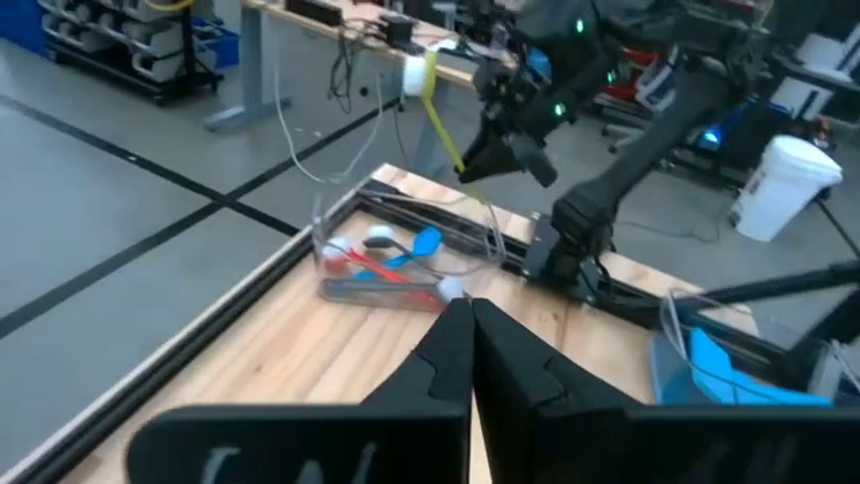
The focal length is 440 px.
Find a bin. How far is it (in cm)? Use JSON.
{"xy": [798, 170], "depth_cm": 282.8}
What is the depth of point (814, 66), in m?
3.250
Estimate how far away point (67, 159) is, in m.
2.036
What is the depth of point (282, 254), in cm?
62.2
